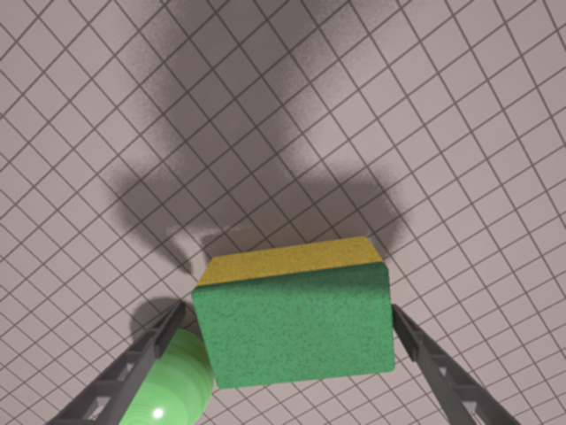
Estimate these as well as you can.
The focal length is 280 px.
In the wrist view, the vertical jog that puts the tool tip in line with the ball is 0.033 meters down.
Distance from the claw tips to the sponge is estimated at 0.015 meters.
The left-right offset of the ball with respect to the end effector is 0.056 meters left.
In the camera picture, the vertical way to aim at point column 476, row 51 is up.
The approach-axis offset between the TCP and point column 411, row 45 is 0.022 meters.
